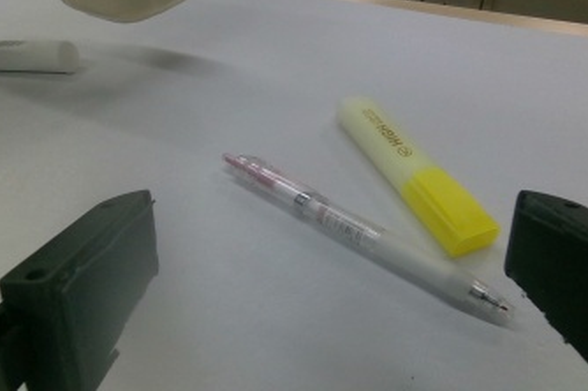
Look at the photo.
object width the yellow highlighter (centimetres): 2.2
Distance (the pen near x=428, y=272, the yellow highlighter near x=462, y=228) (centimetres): 2.4
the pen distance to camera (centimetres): 14.9
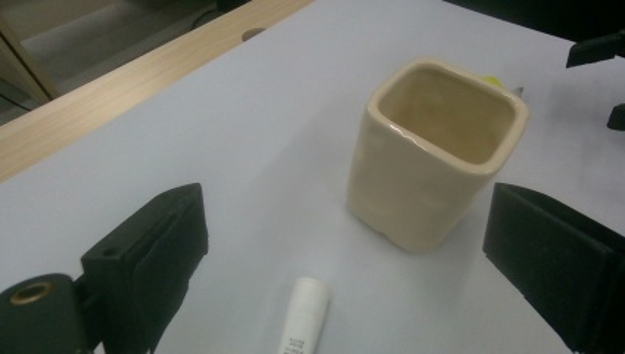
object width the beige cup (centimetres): 7.3
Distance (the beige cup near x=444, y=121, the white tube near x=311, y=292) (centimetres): 15.5
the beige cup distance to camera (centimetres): 23.7
